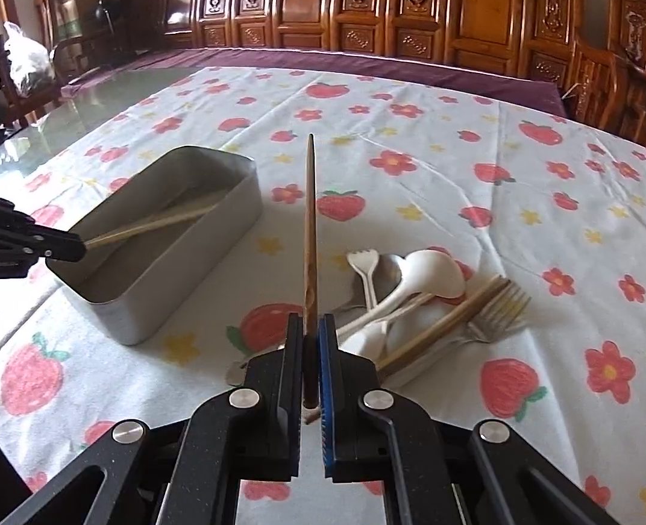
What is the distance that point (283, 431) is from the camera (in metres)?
0.077

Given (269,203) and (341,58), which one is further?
(341,58)

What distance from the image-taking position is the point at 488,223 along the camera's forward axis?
35.2 centimetres

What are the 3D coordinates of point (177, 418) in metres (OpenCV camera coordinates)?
(-0.098, 0.109, 0.225)

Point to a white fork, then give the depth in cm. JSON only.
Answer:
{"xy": [364, 266], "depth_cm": 29.4}

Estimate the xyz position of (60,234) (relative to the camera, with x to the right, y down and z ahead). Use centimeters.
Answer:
(-19.9, -1.8, 23.1)

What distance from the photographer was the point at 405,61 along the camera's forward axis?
1.100m

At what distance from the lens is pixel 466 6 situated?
97.3 centimetres

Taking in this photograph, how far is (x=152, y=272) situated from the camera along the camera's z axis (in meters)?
0.252

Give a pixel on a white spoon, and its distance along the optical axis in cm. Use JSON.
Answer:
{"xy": [424, 281], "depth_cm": 27.2}

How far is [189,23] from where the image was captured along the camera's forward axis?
4.771 feet

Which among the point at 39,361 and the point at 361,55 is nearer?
the point at 39,361

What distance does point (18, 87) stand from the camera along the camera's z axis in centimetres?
122.6

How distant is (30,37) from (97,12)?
0.501m

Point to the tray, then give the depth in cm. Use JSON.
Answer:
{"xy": [192, 275], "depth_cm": 29.9}

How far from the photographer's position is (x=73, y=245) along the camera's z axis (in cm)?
24.1

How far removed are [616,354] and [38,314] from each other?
526 mm

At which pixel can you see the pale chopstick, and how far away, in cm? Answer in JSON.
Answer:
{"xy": [156, 223], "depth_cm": 35.3}

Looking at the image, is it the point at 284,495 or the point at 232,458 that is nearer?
the point at 232,458

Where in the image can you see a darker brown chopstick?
[311,226]

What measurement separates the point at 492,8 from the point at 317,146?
3.342 ft

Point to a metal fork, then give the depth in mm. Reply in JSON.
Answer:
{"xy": [499, 305], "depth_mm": 281}

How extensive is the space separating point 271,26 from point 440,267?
145.5 cm
